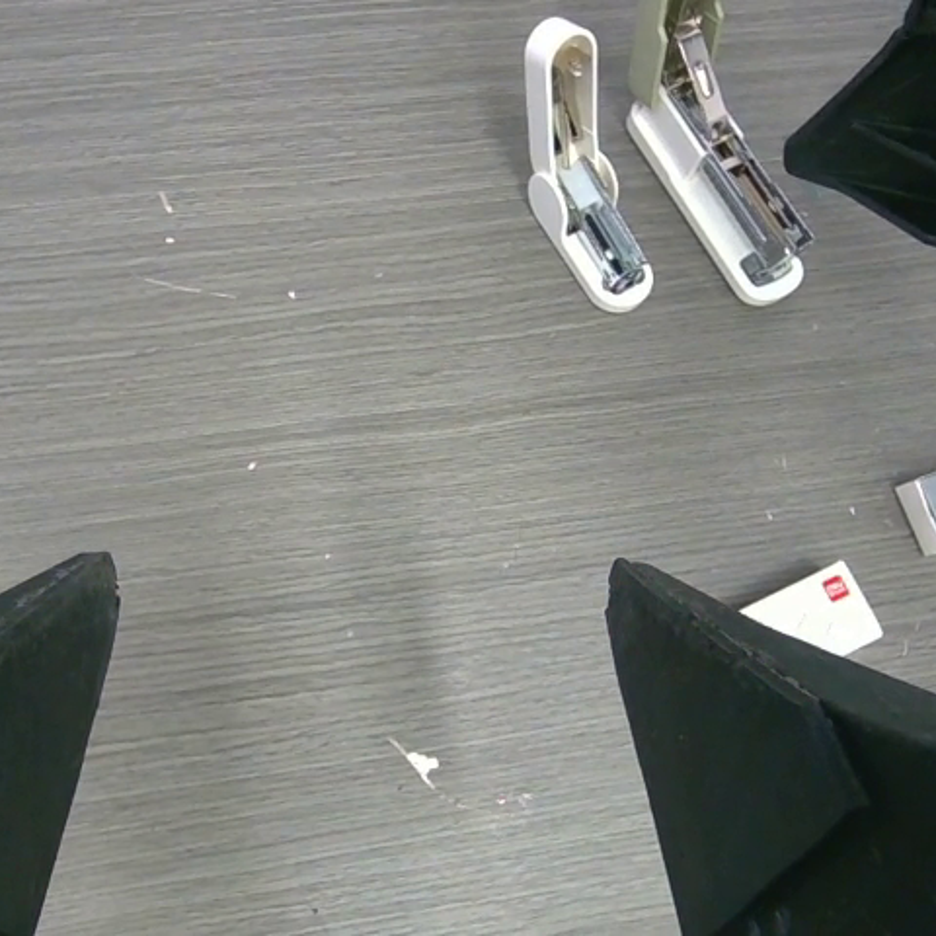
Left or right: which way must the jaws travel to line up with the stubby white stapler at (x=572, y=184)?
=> right
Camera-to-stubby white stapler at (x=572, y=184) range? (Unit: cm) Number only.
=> 33.7
